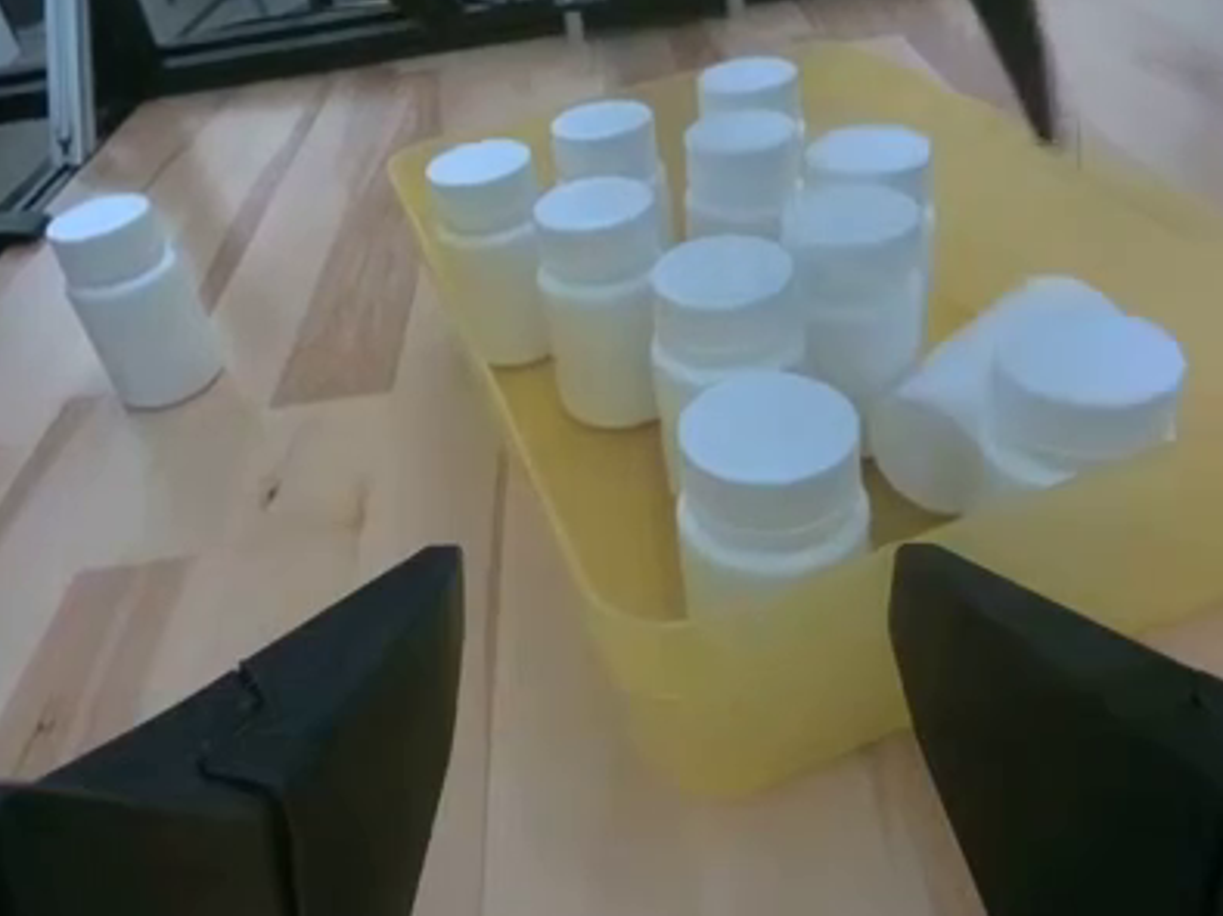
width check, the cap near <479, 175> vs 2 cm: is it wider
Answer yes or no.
yes
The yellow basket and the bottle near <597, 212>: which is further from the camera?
bottle
